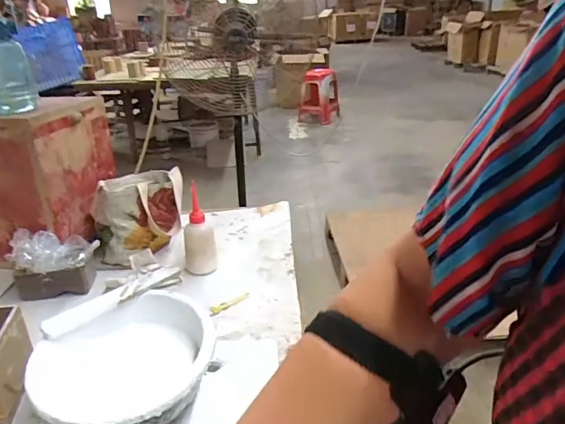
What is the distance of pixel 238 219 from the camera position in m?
1.067

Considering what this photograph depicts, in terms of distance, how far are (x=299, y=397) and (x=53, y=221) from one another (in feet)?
2.294

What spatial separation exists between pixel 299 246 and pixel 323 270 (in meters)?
0.461

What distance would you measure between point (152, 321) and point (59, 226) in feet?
1.091

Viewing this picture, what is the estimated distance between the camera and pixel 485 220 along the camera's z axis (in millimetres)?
205

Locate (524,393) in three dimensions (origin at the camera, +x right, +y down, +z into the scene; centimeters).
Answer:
(10.8, 8.2, 20.5)

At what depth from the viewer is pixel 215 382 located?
582 mm

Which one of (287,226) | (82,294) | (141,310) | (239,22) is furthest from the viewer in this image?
(239,22)

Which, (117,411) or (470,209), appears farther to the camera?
(117,411)

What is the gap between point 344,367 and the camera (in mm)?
266

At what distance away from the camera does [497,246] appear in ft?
0.670

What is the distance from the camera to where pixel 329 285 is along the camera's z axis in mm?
1930

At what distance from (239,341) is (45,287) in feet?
1.280

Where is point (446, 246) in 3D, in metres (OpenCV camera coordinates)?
(0.083, 0.018, 0.229)

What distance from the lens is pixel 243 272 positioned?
854mm

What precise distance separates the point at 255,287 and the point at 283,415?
1.782 ft

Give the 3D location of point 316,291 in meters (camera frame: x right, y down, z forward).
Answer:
(0.141, 0.338, 1.882)

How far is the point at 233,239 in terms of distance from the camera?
98.3 centimetres

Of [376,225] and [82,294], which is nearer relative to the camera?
[82,294]

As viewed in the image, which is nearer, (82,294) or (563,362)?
(563,362)

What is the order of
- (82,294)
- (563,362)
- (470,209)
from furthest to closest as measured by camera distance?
(82,294), (470,209), (563,362)

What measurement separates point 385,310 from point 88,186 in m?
0.785

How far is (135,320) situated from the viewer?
0.612 meters
